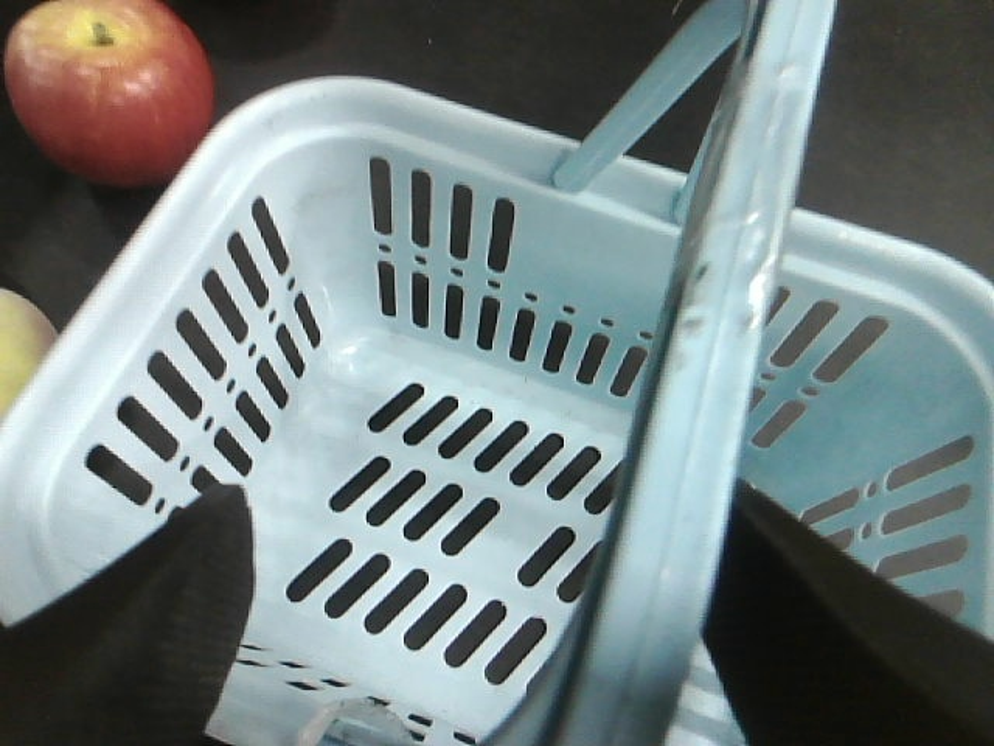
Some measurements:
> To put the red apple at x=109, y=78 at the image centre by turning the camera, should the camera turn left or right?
Left
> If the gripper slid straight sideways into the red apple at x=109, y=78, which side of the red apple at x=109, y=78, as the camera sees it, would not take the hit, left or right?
Left
